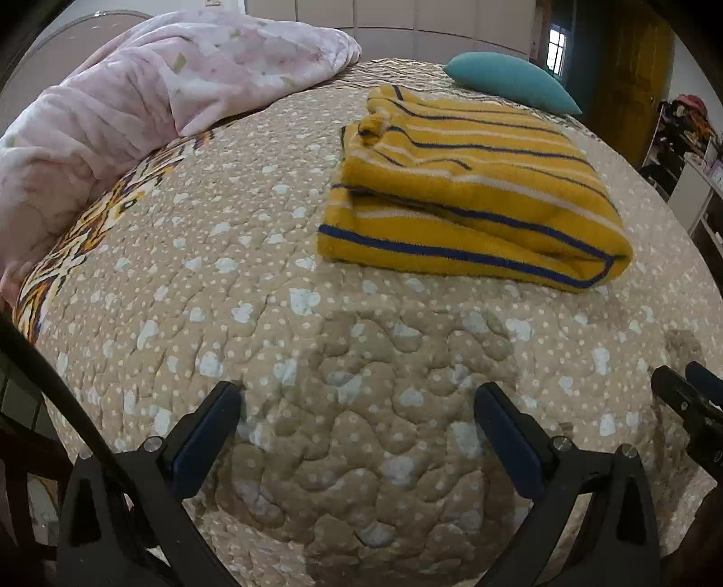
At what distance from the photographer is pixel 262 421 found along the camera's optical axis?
0.104 meters

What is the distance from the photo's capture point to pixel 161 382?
0.110 m

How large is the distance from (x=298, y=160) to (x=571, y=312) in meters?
0.268

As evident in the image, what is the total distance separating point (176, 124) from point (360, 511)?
0.625 m

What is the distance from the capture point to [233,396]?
10.1cm

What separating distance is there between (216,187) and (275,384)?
8.36 inches

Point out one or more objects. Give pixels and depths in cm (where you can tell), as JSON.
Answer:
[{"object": "teal pillow", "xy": [510, 78]}, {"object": "crumpled pink floral blanket", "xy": [134, 104]}, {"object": "beige quilted bed cover", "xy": [253, 279], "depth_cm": 15.1}]

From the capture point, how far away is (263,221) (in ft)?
0.613

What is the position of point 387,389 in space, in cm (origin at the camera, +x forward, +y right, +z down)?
(11.5, 1.3, 3.7)

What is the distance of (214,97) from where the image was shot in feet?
1.121

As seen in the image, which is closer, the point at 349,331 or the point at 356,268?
the point at 349,331

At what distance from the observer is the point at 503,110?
0.197 meters

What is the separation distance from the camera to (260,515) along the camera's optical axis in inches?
3.26

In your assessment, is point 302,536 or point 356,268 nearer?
point 302,536

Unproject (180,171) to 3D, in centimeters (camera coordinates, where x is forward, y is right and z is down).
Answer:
(26.4, -21.9, -16.1)

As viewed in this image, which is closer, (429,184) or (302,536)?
(302,536)

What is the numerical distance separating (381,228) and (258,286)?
75 millimetres

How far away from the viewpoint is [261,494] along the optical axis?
0.289ft
